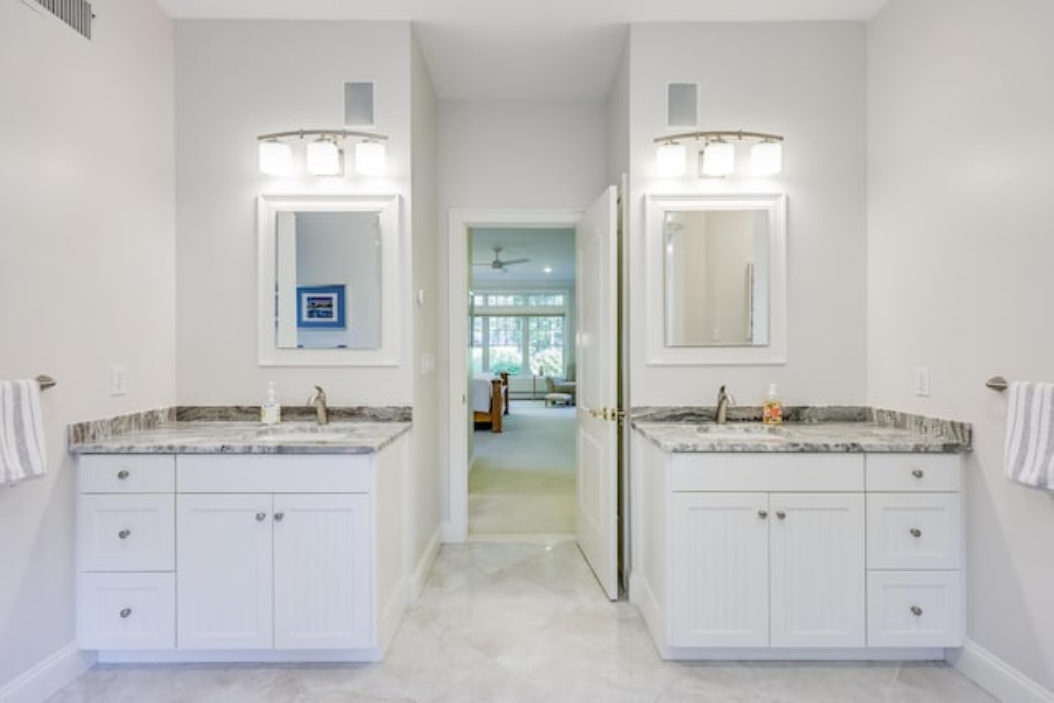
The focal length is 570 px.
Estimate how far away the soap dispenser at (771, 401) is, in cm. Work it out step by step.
Opposite edges: (772, 383), (772, 424)
Physical size ~ 19.4 cm
Apparent size = 424 - 383 = 41 px
Distance = focal length * physical size / apparent size = 570 * 19.4 / 41 = 269.7 cm
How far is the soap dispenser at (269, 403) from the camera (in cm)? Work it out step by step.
Opposite edges: (271, 382), (271, 424)
Physical size ~ 19.9 cm
Apparent size = 424 - 382 = 42 px
Distance = focal length * physical size / apparent size = 570 * 19.9 / 42 = 270.1 cm
